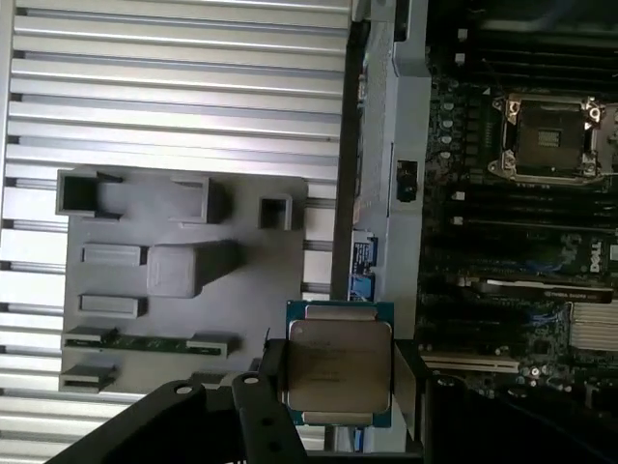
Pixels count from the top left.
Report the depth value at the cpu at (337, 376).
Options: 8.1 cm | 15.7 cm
15.7 cm

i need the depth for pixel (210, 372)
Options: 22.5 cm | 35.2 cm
35.2 cm

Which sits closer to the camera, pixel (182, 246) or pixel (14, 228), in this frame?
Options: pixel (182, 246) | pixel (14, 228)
pixel (182, 246)

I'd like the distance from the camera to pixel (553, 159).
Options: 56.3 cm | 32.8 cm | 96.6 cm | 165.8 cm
32.8 cm

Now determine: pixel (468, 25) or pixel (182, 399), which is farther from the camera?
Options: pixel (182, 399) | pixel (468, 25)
pixel (468, 25)

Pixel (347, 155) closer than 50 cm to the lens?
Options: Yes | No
Yes

